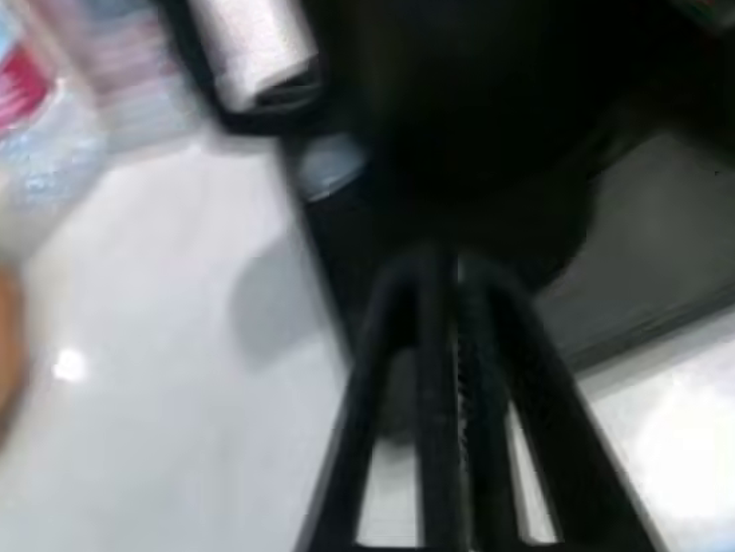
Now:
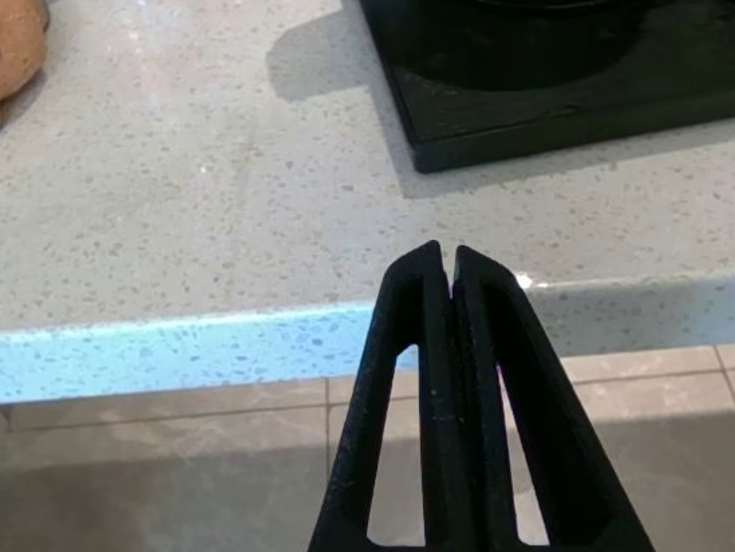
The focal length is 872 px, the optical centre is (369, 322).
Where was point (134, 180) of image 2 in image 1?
[127, 500]
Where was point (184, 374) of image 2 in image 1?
out of view
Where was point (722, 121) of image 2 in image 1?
[692, 322]
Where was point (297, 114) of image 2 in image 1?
[267, 385]
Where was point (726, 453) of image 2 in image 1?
out of view
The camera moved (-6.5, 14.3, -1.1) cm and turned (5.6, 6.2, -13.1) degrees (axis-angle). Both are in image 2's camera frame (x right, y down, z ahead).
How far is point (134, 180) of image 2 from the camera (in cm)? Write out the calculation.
In image 1: (127, 500)
Lens distortion: small
Corrected for the turn = (127, 500) rotated by (-5.6, -6.2, 13.1) degrees = (-31, 524)
Parallax in y = 524 − 180 = 344 px
Pixels from centre = 524 − 322 = 202 px
Depth = (focal length × move down − pixels from centre × move ahead) ÷ parallax = (872 × 14.3 − 202 × (-1.1)) ÷ 344 = (12469.6 − (-222.2)) ÷ 344 = 12691.8 ÷ 344 = 36.9 cm
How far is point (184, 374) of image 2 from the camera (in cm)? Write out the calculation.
In image 1: out of view, so can't triangulate
Estimated depth ≈ 32.9 cm
